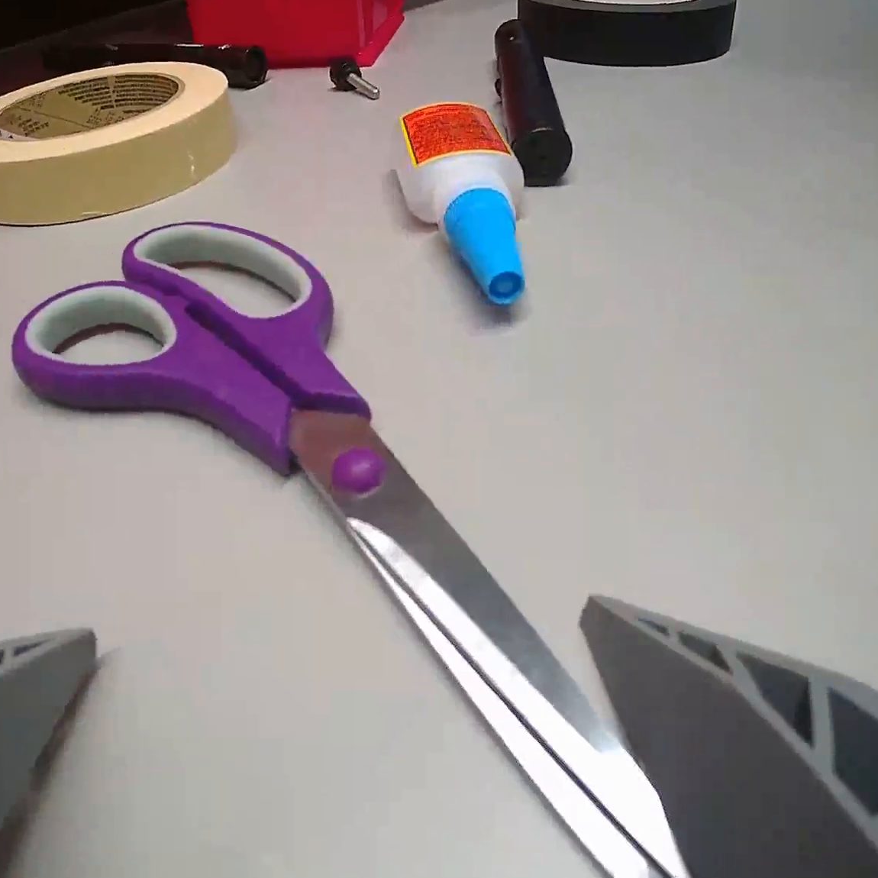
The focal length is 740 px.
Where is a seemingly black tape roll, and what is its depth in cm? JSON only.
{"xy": [608, 14], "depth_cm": 32.3}
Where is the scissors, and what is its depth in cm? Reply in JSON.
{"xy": [254, 376], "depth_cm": 16.0}
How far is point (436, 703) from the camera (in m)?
0.112
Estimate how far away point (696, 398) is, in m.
0.157
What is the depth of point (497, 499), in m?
0.141
